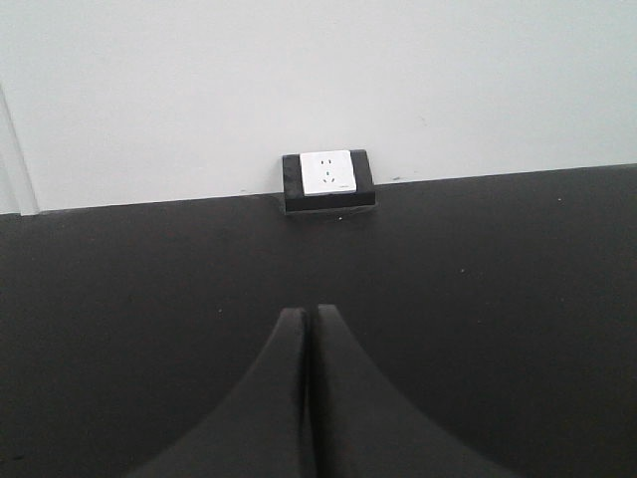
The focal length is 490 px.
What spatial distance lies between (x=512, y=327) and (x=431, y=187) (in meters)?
0.383

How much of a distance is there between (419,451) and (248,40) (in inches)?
30.14

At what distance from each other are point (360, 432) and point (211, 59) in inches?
30.21

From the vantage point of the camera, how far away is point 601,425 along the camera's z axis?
1.264 ft

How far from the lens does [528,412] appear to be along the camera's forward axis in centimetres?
40.2

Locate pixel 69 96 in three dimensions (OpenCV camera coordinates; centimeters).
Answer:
(-37.3, -18.8, 77.4)

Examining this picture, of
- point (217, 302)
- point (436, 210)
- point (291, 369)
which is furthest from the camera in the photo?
point (436, 210)

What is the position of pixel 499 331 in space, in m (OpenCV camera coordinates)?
(0.191, 0.115, 0.496)

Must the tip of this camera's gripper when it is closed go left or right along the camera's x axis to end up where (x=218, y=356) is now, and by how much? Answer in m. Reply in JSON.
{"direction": "left", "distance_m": 0.089}

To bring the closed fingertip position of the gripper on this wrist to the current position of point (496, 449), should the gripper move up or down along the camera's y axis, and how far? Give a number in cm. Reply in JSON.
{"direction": "down", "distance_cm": 14.6}

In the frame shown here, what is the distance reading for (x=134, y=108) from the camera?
791mm

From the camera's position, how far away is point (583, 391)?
1.369 feet

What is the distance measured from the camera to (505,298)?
0.547 metres

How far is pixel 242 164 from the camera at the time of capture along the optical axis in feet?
2.774

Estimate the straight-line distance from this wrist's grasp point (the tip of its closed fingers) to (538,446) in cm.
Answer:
33.8

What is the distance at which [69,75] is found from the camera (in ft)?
2.497

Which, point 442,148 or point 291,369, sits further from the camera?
point 442,148

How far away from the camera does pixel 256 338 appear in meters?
0.508

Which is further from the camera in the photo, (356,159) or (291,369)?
(356,159)

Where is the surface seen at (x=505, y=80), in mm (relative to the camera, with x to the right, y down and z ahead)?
(324, -225, 817)

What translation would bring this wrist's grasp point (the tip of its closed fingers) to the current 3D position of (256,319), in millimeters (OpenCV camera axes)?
(-57, 83, 418)

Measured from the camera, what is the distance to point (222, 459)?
0.060 metres

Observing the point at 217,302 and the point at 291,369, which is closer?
the point at 291,369

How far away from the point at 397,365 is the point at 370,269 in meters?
0.174

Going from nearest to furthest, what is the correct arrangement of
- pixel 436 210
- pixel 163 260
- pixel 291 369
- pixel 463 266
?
pixel 291 369, pixel 463 266, pixel 163 260, pixel 436 210

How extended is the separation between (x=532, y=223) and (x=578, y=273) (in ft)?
0.440

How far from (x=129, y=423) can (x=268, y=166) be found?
1.682 ft
